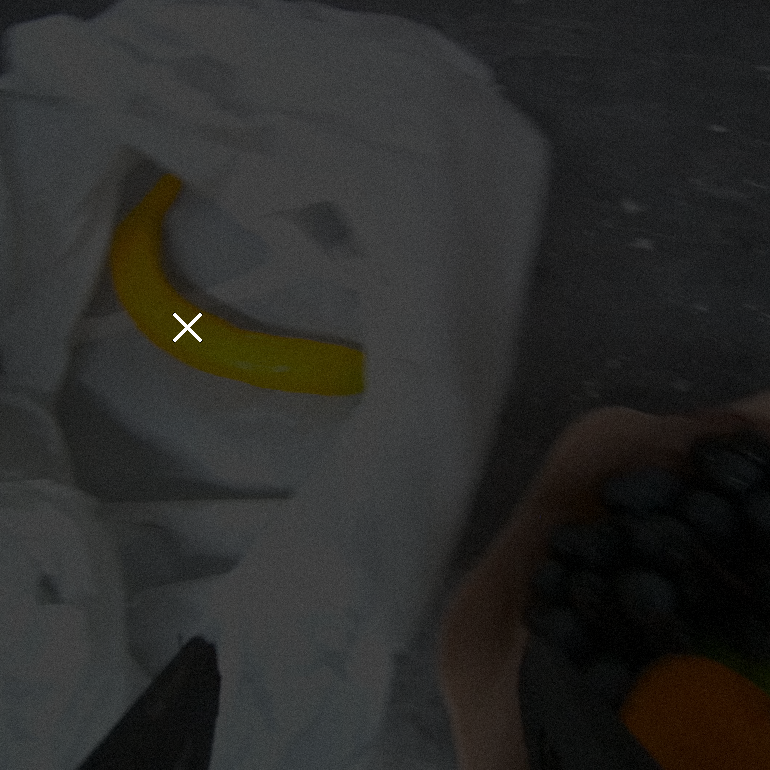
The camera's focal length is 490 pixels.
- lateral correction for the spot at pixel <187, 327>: 9.9 cm left
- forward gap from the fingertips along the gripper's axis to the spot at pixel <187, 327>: 19.3 cm
